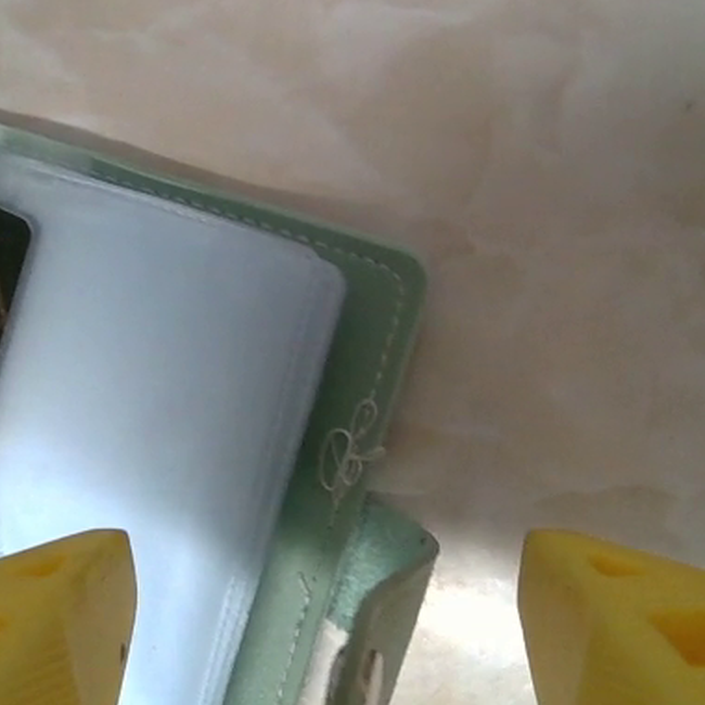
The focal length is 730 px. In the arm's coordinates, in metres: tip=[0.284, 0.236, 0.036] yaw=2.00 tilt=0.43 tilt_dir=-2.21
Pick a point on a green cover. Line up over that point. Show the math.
Green cover: pixel (325, 512)
Spot straight below the gripper: (362, 491)
Offset right in the picture ≈ -0.006 m
Offset up in the picture ≈ -0.004 m
Picture right, in the arm's axes = (cos(yaw), sin(yaw)) = (cos(2.00), sin(2.00)) = (-0.416, 0.909)
Picture up, in the arm's axes = (-sin(yaw), cos(yaw)) = (-0.909, -0.416)
Move = offset right × picture right + offset up × picture up = -0.006 × (-0.416, 0.909) + (-0.004) × (-0.909, -0.416) = (0.006, -0.004) m
Goal = tip + move = (0.284, 0.236) + (0.006, -0.004) = (0.290, 0.232) m
Length of the move = √(0.006² + (-0.004)²) = 0.007 m
Lined up already (within 0.02 m)? 0.007 < 0.02, so yes
